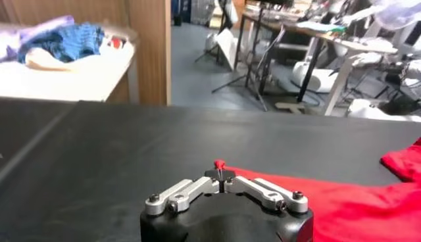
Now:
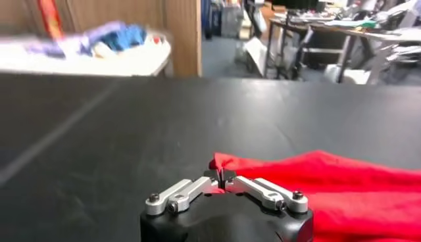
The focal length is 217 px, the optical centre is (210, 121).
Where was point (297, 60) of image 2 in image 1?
[267, 60]
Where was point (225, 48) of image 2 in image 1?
[194, 37]
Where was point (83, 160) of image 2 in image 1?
out of view
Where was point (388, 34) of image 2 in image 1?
[355, 42]
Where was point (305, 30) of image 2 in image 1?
[277, 29]
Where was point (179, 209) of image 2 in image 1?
moved
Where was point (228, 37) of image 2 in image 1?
[198, 25]
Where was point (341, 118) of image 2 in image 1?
[336, 179]
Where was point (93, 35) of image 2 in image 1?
[28, 35]
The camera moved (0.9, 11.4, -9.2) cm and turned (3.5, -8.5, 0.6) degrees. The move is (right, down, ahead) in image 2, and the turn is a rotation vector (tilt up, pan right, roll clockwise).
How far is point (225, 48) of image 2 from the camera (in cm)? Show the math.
Match in image 1: (194, 37)
Lens distortion: small
Corrected for the turn = (194, 37) rotated by (-3.5, 8.5, -0.6) degrees = (225, 52)
Shift in y = 52 − 48 = 4 px, too small to triangulate
Depth ≈ 473.0 cm
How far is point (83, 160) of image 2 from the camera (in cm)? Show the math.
Match in image 1: out of view, so can't triangulate
Depth ≈ 27.0 cm
